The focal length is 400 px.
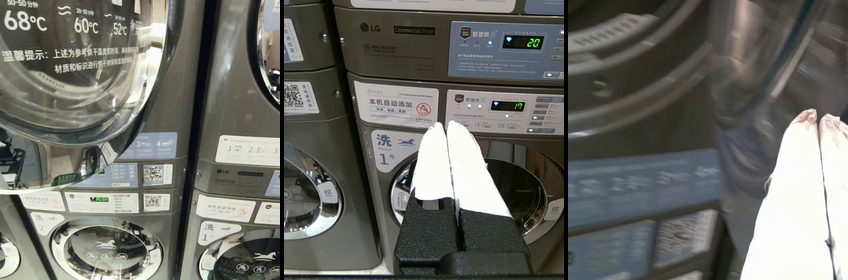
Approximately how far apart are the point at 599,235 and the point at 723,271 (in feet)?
1.09

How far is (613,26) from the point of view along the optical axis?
0.51 meters

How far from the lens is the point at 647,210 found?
0.61 meters

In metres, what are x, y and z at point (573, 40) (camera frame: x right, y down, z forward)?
(-0.152, -0.114, 0.503)

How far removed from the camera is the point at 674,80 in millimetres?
555

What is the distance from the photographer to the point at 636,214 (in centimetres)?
59.8

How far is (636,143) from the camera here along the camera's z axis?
1.813ft

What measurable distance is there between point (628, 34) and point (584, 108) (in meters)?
0.10

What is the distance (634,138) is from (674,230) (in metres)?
0.18

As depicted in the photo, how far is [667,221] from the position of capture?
642 mm

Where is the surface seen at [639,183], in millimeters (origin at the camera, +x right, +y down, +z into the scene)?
(-91, 60, 581)

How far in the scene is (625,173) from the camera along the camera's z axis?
561mm

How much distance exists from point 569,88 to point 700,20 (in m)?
0.18

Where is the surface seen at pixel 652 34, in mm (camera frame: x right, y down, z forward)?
(-67, -131, 527)

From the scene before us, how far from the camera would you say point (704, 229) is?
70.3 centimetres

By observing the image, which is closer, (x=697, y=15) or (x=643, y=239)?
(x=697, y=15)

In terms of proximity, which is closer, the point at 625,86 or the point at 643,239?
the point at 625,86

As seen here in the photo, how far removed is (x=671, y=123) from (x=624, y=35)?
127 mm

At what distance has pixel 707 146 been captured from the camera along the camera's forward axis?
625 mm

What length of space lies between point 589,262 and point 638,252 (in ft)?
0.24
